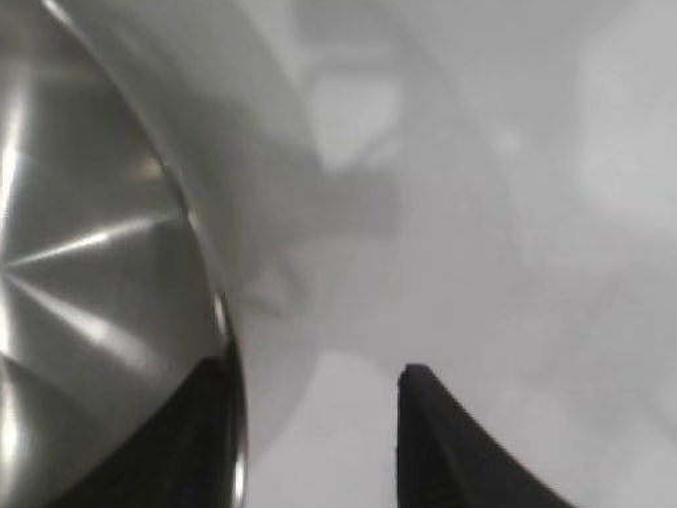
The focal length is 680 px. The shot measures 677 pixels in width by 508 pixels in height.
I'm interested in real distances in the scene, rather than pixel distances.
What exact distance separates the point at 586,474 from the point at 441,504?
11.6 cm

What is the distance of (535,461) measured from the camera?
193mm

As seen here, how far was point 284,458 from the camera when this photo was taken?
0.654ft

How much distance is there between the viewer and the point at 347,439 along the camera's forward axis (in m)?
0.20

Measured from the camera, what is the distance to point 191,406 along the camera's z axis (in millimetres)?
100

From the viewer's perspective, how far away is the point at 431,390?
111 mm

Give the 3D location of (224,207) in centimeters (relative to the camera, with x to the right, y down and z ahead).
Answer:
(-3.2, -1.3, 18.9)

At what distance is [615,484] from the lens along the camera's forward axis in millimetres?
191

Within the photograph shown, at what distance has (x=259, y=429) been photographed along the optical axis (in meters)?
0.20

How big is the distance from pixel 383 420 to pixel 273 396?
1.28 inches

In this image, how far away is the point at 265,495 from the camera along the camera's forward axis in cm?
20.3

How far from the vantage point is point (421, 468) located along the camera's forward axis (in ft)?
0.34

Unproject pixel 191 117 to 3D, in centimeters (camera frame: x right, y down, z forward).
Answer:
(-4.0, -3.8, 18.5)

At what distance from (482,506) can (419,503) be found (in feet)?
0.09

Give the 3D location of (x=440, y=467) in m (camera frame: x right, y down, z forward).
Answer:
(0.014, 0.029, 0.093)

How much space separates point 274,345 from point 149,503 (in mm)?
120
